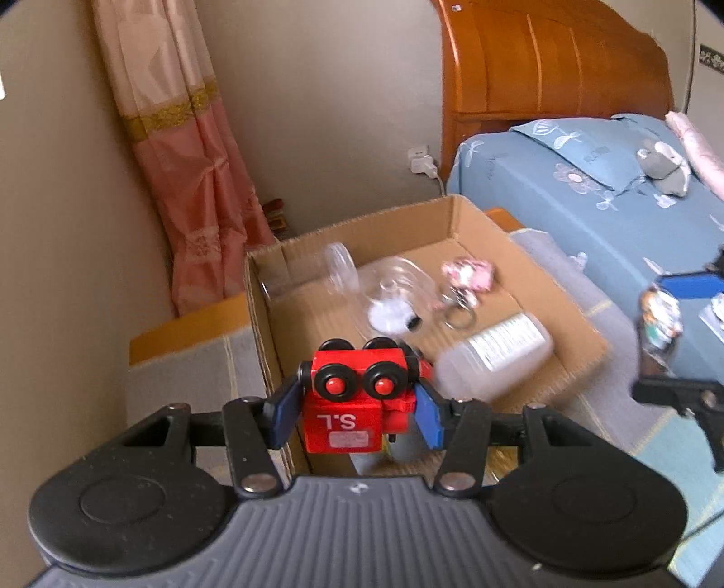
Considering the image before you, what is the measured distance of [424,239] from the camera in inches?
15.40

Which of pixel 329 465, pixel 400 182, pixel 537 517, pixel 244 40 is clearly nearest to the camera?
pixel 537 517

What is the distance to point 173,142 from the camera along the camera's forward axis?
0.558 meters

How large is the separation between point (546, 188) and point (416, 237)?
556mm

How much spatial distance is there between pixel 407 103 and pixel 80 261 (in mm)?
1063

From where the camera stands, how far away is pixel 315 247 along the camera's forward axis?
34.1 centimetres

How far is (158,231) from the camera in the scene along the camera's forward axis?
704 millimetres

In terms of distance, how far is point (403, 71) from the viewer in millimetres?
908

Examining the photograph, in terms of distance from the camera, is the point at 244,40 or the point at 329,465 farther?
the point at 244,40

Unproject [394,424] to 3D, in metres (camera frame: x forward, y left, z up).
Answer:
(0.128, -0.014, -0.048)

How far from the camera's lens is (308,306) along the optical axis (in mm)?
344

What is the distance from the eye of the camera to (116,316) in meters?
0.418

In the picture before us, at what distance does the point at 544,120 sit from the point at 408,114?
0.470m

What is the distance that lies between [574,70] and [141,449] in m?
1.511

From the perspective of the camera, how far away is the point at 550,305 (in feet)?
0.882

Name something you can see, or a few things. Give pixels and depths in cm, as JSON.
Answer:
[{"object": "cardboard box", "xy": [317, 242], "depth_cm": 33.9}, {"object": "red toy car", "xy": [358, 398], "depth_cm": 12.7}, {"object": "bed", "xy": [566, 190], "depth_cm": 70.2}]

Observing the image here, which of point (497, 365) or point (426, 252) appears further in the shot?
point (426, 252)

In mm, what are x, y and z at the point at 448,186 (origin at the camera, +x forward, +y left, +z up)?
(1051, -300, 390)
